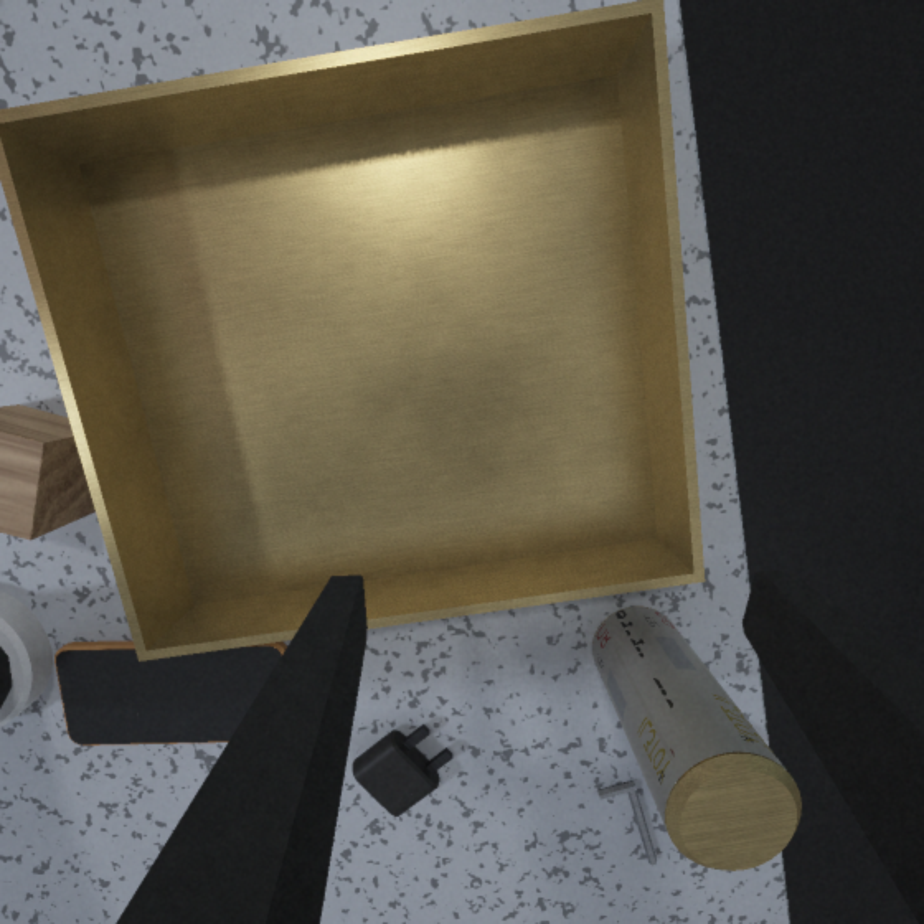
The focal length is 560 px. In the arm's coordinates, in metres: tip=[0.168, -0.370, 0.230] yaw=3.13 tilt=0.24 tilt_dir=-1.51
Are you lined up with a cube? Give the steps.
Cube: pixel (40, 474)
Where the gripper would land: (496, 442)
Offset right in the image: about -0.225 m
Offset up in the image: about -0.007 m
Image right, in the arm's axes = (cos(yaw), sin(yaw)) = (cos(3.13), sin(3.13)) = (-1.000, 0.012)
Image up, in the arm's axes = (-sin(yaw), cos(yaw)) = (-0.012, -1.000)
Move = offset right * image right + offset up * image up = -0.225 * (-1.000, 0.012) + (-0.007) * (-0.012, -1.000) = (0.225, 0.004) m
Goal = tip + move = (0.168, -0.370) + (0.225, 0.004) = (0.393, -0.366) m
Length of the move = sqrt(0.225^2 + 0.004^2) = 0.225 m
Lined up (within 0.02 m)? 0.225 >= 0.02, so no
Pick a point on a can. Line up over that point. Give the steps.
Can: pixel (695, 746)
Where the gripper would land: (496, 442)
Offset right in the image: about 0.072 m
Offset up in the image: about -0.104 m
Image right, in the arm's axes = (cos(yaw), sin(yaw)) = (cos(3.13), sin(3.13)) = (-1.000, 0.012)
Image up, in the arm's axes = (-sin(yaw), cos(yaw)) = (-0.012, -1.000)
Move = offset right * image right + offset up * image up = 0.072 * (-1.000, 0.012) + (-0.104) * (-0.012, -1.000) = (-0.071, 0.105) m
Goal = tip + move = (0.168, -0.370) + (-0.071, 0.105) = (0.097, -0.265) m
Length of the move = sqrt((-0.071)^2 + 0.105^2) = 0.127 m
Lined up before moving (within 0.02 m)? 0.127 >= 0.02, so no
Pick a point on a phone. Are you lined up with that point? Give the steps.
Phone: pixel (159, 692)
Where the gripper would land: (496, 442)
Offset right in the image: about -0.206 m
Offset up in the image: about -0.152 m
Image right, in the arm's axes = (cos(yaw), sin(yaw)) = (cos(3.13), sin(3.13)) = (-1.000, 0.012)
Image up, in the arm's axes = (-sin(yaw), cos(yaw)) = (-0.012, -1.000)
Move = offset right * image right + offset up * image up = -0.206 * (-1.000, 0.012) + (-0.152) * (-0.012, -1.000) = (0.208, 0.150) m
Goal = tip + move = (0.168, -0.370) + (0.208, 0.150) = (0.376, -0.220) m
Length of the move = sqrt(0.208^2 + 0.150^2) = 0.256 m
Lined up (within 0.02 m)? 0.256 >= 0.02, so no
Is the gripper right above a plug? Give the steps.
Plug: pixel (400, 771)
Where the gripper would land: (496, 442)
Offset right in the image: about -0.059 m
Offset up in the image: about -0.201 m
Image right, in the arm's axes = (cos(yaw), sin(yaw)) = (cos(3.13), sin(3.13)) = (-1.000, 0.012)
Image up, in the arm's axes = (-sin(yaw), cos(yaw)) = (-0.012, -1.000)
Move = offset right * image right + offset up * image up = -0.059 * (-1.000, 0.012) + (-0.201) * (-0.012, -1.000) = (0.061, 0.200) m
Goal = tip + move = (0.168, -0.370) + (0.061, 0.200) = (0.229, -0.170) m
Length of the move = sqrt(0.061^2 + 0.200^2) = 0.209 m
Lined up (within 0.02 m)? 0.209 >= 0.02, so no
